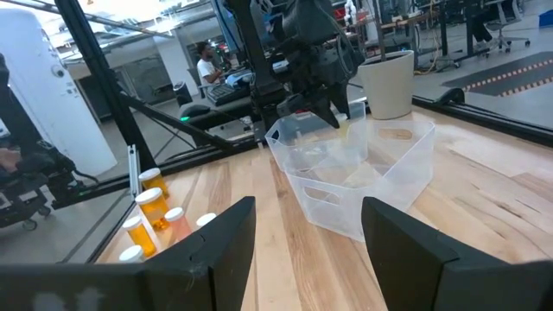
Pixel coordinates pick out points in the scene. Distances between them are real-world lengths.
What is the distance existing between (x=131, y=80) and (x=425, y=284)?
483.8 cm

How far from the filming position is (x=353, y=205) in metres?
0.32

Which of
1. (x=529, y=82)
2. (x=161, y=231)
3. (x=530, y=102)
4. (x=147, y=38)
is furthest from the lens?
(x=147, y=38)

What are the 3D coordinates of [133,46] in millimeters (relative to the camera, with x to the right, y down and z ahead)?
(-2157, -1628, 4072)

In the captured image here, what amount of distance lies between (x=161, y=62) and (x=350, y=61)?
4.42 meters

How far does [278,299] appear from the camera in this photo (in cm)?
29.8

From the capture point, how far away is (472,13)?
11.629ft

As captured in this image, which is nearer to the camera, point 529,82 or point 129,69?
point 529,82

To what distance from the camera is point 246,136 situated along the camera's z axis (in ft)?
2.73

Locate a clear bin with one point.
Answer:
(359, 176)

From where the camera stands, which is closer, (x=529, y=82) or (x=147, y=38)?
(x=529, y=82)

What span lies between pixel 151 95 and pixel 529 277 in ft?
15.79

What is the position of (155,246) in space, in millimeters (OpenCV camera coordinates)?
(-207, 151, 459)

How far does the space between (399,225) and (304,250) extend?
0.30 m

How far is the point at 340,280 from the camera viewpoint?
0.981 ft

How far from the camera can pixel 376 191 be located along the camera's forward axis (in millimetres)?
308

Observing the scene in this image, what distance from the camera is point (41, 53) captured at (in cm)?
312.5

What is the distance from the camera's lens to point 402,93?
0.67 metres
